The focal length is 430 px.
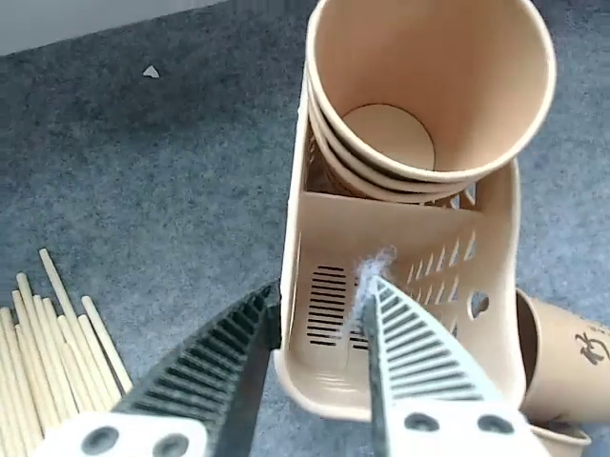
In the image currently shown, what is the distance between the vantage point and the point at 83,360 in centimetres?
27.3

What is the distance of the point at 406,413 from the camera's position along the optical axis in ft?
0.253

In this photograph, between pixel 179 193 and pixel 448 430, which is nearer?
pixel 448 430

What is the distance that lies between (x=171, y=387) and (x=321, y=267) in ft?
0.639

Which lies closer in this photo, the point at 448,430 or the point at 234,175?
the point at 448,430

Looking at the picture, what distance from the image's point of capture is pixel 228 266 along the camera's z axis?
0.958 feet

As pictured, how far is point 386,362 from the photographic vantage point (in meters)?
0.094

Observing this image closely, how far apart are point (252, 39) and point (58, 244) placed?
20.4 cm

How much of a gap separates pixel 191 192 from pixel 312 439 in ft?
0.594

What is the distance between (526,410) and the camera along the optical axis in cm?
22.5

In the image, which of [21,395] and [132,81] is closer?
[21,395]

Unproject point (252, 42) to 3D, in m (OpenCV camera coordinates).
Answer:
(-0.040, -0.143, 0.331)

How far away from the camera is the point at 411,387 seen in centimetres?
8.7

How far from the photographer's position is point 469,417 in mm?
76

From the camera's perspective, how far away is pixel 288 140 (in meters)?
0.314

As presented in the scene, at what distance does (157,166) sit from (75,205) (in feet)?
0.199

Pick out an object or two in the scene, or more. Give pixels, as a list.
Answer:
- basket (410, 239)

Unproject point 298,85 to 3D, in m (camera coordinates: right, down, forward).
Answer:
(-0.004, -0.108, 0.325)
